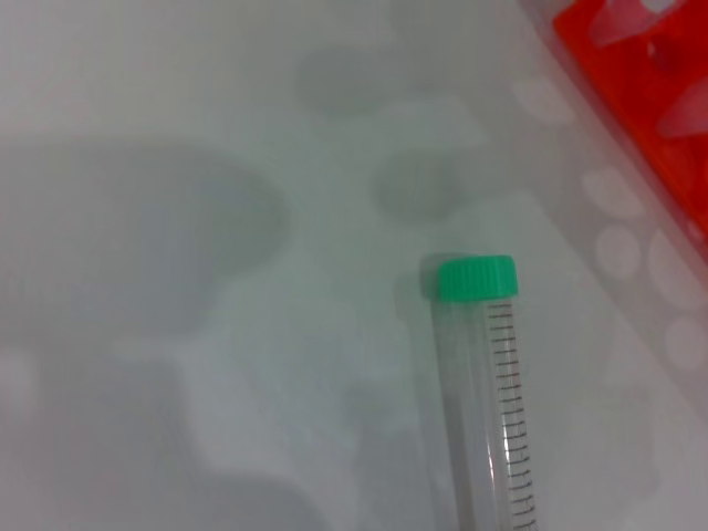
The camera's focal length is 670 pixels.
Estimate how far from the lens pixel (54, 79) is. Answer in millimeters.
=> 168 mm.
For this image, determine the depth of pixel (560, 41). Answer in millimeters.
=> 216 mm.
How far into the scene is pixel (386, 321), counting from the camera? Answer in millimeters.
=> 185 mm.
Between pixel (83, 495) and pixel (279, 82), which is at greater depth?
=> Pixel (279, 82).
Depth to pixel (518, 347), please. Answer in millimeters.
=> 195 mm.
